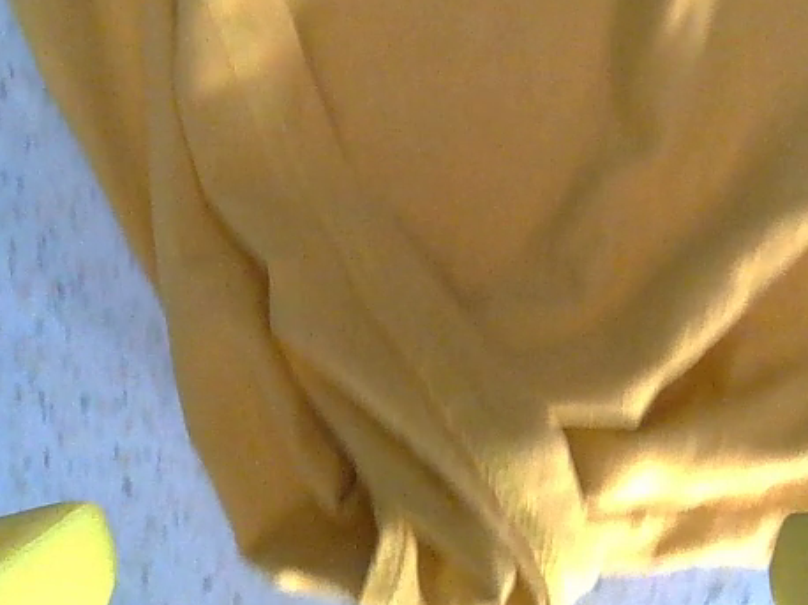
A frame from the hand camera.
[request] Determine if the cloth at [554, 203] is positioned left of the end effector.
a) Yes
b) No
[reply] b
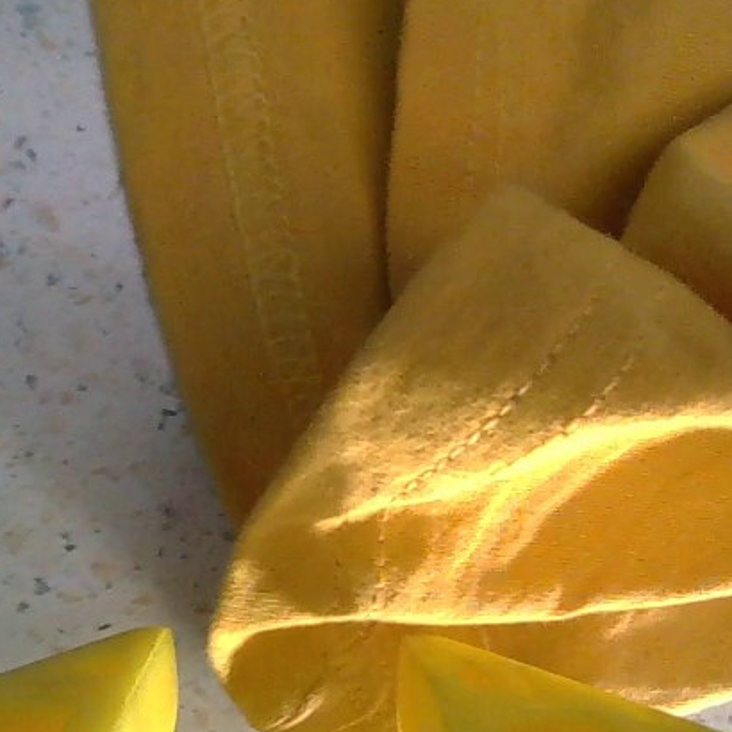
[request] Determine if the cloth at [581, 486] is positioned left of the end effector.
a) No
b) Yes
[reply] a
